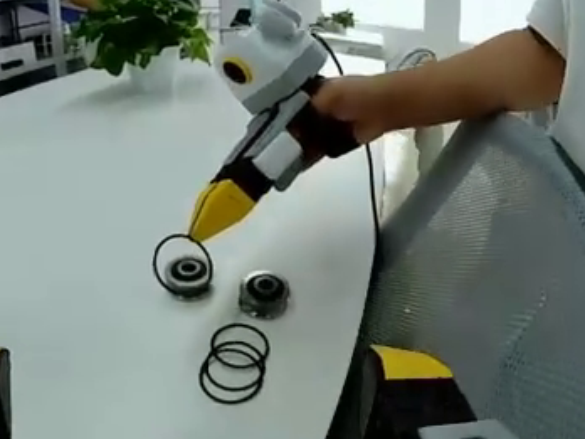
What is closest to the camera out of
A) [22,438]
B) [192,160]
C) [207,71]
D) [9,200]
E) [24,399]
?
[22,438]

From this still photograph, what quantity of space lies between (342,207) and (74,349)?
0.335m

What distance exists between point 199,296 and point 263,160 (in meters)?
0.133

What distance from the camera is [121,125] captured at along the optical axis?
0.636 metres

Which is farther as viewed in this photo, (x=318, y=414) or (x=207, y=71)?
(x=207, y=71)

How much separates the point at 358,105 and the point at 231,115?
0.497 meters

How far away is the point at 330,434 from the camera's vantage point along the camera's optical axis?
0.220m

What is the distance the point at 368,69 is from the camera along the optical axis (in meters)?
1.442

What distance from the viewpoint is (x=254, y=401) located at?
8.67 inches

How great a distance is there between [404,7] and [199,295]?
234.74 inches

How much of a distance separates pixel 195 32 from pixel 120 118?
0.359 metres

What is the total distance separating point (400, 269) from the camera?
356 millimetres

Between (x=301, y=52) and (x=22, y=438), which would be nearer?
(x=22, y=438)

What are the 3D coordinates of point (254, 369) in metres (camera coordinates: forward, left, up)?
(0.242, 0.023, -0.108)

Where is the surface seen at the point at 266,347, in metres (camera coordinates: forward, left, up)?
(0.258, 0.016, -0.096)

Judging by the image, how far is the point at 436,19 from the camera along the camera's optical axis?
4.770 m

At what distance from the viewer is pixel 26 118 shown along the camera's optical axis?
0.654 m

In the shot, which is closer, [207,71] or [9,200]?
[9,200]

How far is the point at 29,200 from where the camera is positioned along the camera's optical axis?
373mm

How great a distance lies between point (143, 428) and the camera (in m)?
0.186

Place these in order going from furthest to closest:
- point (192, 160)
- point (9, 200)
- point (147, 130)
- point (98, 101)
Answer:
point (98, 101) → point (147, 130) → point (192, 160) → point (9, 200)

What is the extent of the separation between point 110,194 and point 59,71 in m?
2.495

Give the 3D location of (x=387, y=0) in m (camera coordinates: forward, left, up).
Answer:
(4.794, -1.729, 3.349)
